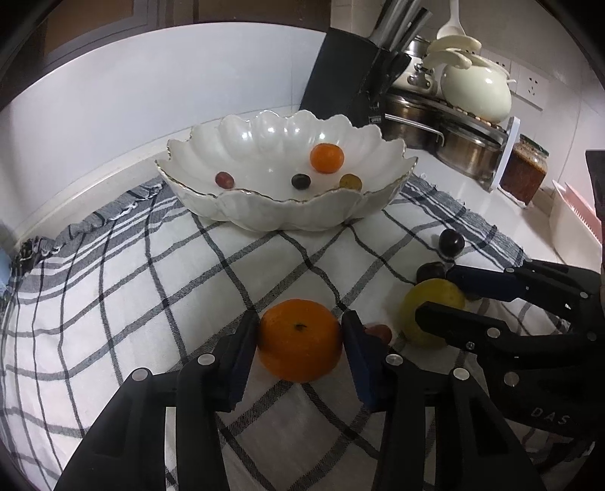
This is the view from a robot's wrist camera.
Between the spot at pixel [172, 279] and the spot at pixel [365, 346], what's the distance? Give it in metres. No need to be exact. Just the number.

0.16

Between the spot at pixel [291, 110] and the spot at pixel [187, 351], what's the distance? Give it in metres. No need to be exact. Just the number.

0.47

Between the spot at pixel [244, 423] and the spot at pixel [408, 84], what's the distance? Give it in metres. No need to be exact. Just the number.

0.56

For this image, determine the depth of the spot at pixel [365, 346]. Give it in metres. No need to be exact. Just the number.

0.09

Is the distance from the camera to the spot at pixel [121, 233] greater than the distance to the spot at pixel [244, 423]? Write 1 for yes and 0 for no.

1

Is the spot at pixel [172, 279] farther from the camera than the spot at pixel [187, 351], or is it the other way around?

spot at pixel [172, 279]

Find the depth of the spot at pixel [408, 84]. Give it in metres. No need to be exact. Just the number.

0.34

